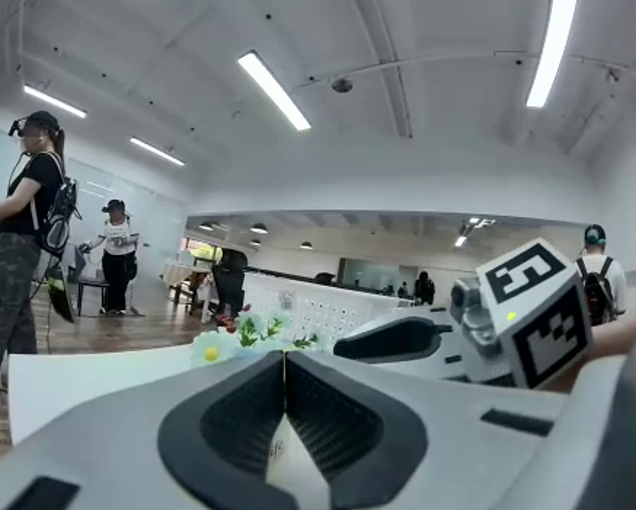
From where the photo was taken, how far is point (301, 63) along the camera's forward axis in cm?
236.0

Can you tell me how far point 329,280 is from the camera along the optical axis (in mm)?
2631

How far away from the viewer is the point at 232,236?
6.334 metres

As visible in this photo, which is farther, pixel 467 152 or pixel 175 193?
pixel 175 193

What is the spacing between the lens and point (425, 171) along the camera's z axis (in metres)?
3.121

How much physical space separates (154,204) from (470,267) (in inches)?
305.66

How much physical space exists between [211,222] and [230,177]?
1.654m

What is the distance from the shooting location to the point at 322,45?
6.766 feet

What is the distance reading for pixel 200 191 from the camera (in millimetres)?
5399

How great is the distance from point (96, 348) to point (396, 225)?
5573 millimetres

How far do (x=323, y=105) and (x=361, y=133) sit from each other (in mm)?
881

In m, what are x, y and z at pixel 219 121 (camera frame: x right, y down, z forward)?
(-1.945, -2.728, 3.734)

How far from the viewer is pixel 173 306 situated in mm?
3675

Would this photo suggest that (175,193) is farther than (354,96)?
Yes

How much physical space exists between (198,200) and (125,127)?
2635mm

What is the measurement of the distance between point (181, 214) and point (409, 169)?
5.530m

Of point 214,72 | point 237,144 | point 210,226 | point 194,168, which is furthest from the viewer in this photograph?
point 210,226

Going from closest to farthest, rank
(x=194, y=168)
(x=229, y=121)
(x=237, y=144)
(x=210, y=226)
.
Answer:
1. (x=229, y=121)
2. (x=237, y=144)
3. (x=194, y=168)
4. (x=210, y=226)

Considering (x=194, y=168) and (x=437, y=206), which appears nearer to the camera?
(x=437, y=206)

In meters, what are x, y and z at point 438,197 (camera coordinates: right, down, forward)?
(1.773, -0.814, 3.016)

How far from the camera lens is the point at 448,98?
2.430 metres

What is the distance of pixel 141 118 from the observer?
3.235m

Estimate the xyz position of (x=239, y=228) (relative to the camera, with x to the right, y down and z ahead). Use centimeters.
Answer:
(-235.7, -81.3, 630.0)
